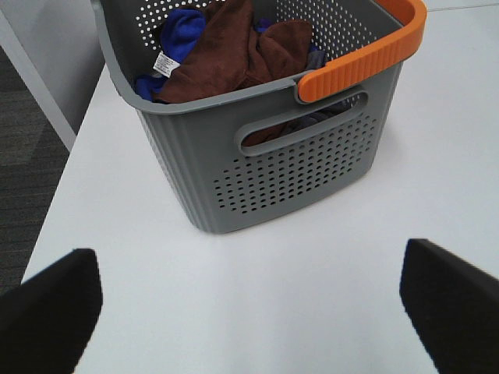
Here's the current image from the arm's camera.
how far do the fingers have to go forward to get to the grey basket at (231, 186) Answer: 22.7 centimetres
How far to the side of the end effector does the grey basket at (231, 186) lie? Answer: 1.2 centimetres left
